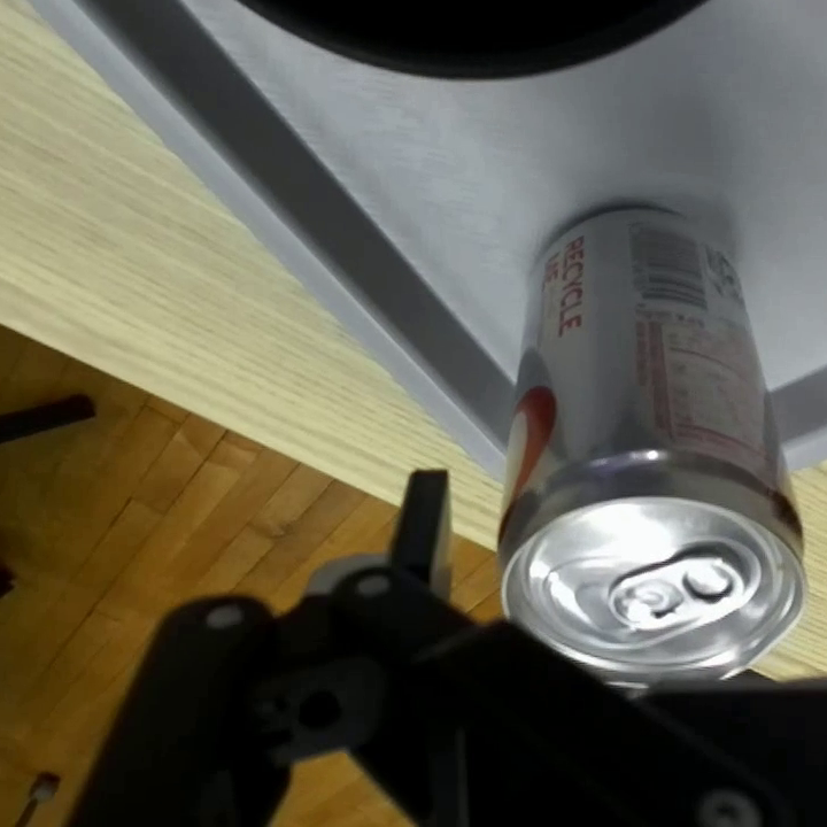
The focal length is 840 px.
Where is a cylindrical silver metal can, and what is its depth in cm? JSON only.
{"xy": [651, 530], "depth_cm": 14.1}
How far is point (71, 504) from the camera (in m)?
1.372
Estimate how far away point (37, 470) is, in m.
1.325
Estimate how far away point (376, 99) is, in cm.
20.3
